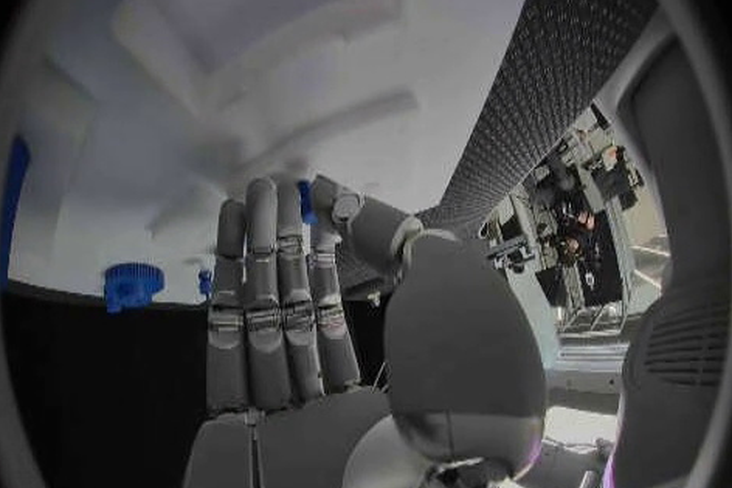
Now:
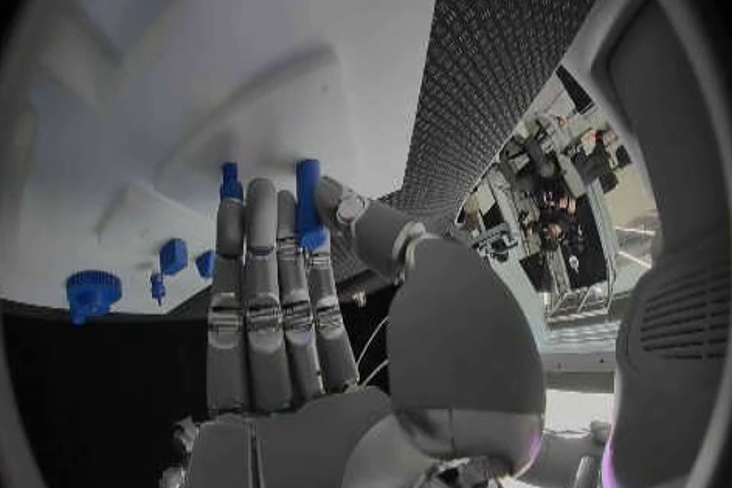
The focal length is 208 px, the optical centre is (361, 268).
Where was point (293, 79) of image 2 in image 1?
[375, 117]
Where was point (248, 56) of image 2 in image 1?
[342, 93]
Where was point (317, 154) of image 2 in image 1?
[377, 177]
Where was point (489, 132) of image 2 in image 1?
[520, 160]
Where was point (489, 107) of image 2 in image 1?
[523, 140]
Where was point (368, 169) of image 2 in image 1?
[414, 190]
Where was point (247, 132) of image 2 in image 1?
[324, 155]
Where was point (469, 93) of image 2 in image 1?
[508, 130]
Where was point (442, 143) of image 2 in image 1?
[479, 169]
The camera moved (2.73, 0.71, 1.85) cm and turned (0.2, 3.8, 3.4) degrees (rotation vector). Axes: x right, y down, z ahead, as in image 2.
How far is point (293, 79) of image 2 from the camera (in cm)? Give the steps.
Match in image 1: (375, 117)
Lens distortion: too large to triangulate
Depth by eye ≈ 7.6 cm
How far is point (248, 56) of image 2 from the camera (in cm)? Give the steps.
Match in image 1: (342, 93)
Lens distortion: too large to triangulate
Depth by eye ≈ 5.8 cm
